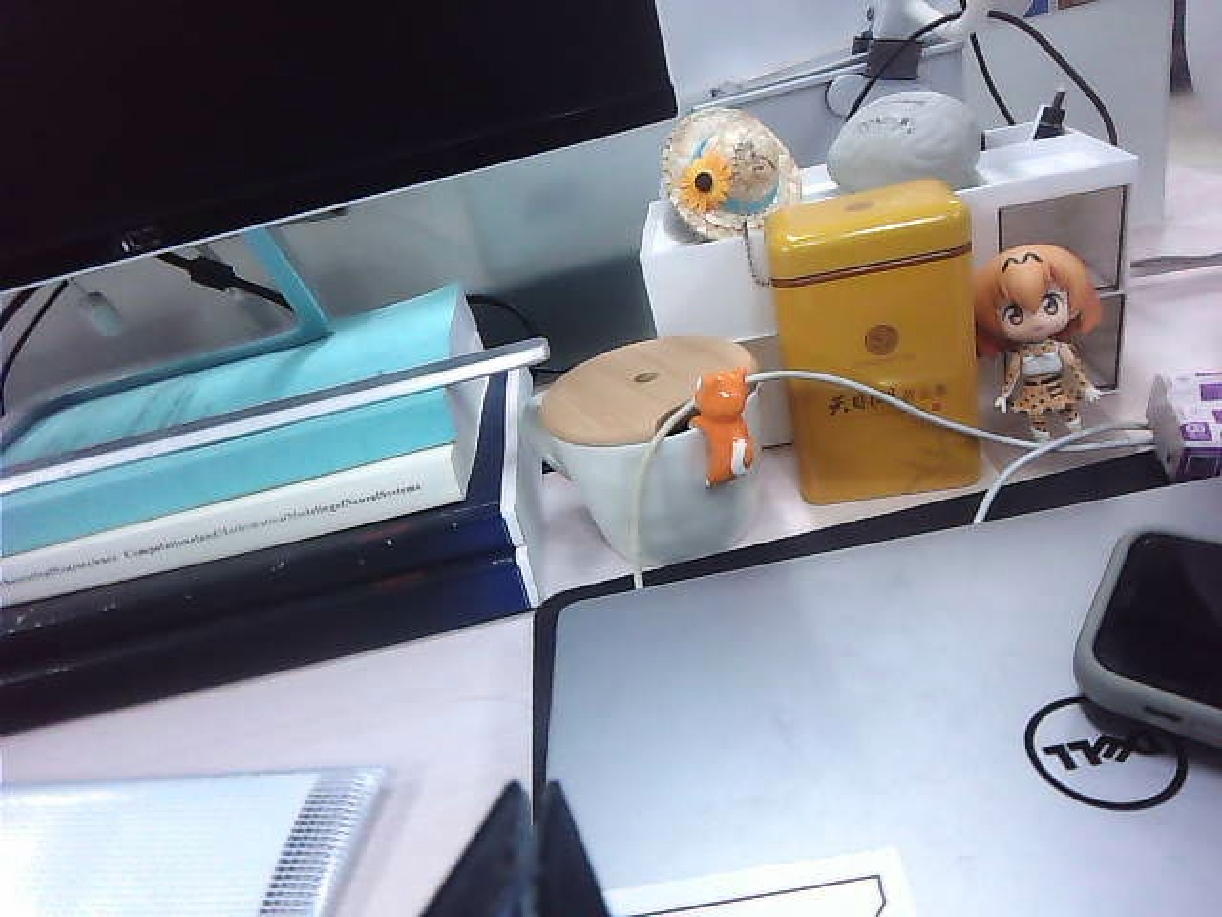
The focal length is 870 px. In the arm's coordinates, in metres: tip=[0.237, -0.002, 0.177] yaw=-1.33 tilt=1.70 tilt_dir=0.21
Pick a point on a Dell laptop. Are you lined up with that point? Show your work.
Dell laptop: at (860, 709)
Going straight down, the gripper lands: below the image
Offset right in the image ≈ 0.053 m
Offset up in the image ≈ 0.147 m
Image right, in the arm's axes = (cos(yaw), sin(yaw)) = (cos(-1.33), sin(-1.33)) = (0.238, -0.971)
Image up, in the arm's axes = (-sin(yaw), cos(yaw)) = (0.971, 0.238)
Move = offset right * image right + offset up * image up = 0.053 * (0.238, -0.971) + 0.147 * (0.971, 0.238) = (0.155, -0.016) m
New position = tip + move = (0.237, -0.002) + (0.155, -0.016) = (0.392, -0.018) m
Length of the move = sqrt(0.155^2 + (-0.016)^2) = 0.156 m
Lined up (within 0.02 m)? 0.156 >= 0.02, so no
